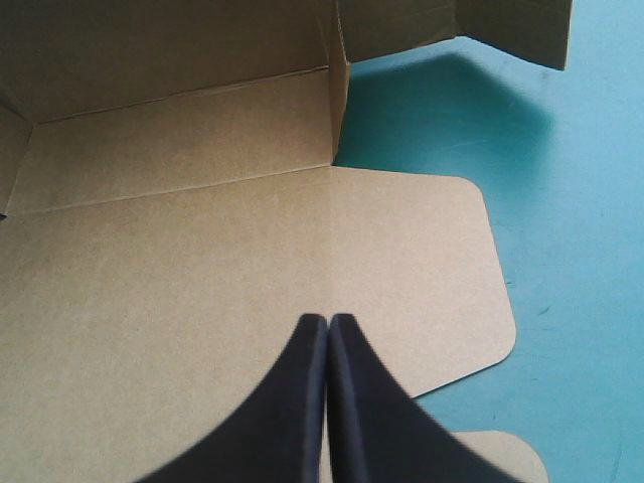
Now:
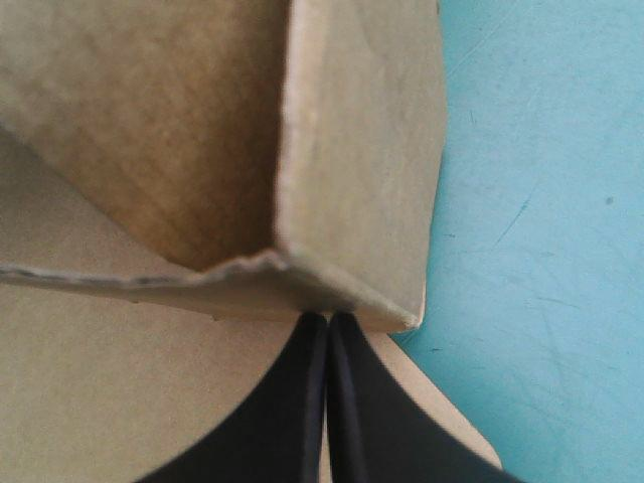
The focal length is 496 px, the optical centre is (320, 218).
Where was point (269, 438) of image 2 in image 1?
on the gripper
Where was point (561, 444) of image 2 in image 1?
[527, 233]
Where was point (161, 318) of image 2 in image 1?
[214, 244]
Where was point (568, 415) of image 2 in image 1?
[525, 216]
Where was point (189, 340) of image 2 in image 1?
[240, 251]
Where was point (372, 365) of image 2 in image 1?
on the gripper
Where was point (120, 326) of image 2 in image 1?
[181, 258]
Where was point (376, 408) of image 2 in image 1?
on the gripper
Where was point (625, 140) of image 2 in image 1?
[511, 67]
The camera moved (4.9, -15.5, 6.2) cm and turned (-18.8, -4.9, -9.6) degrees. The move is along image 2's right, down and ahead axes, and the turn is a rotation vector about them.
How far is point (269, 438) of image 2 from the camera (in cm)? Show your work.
In image 1: it moves with the camera, so can't triangulate
Depth ≈ 7.0 cm
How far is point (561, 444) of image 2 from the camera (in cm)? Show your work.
In image 1: (527, 233)
Lens distortion: small
Corrected for the turn = (527, 233) rotated by (18.8, 4.9, 9.6) degrees = (595, 105)
Shift in y = 105 - 444 = -339 px
Pixels from centre = 105 - 218 = -113 px
Depth = (focal length * move down - pixels from centre * move ahead) / shift = (496 * (-15.5) - (-113) * 6.2) / (-339) = (-7688 - (-700.6)) / (-339) = -6987.4 / (-339) = 20.6 cm
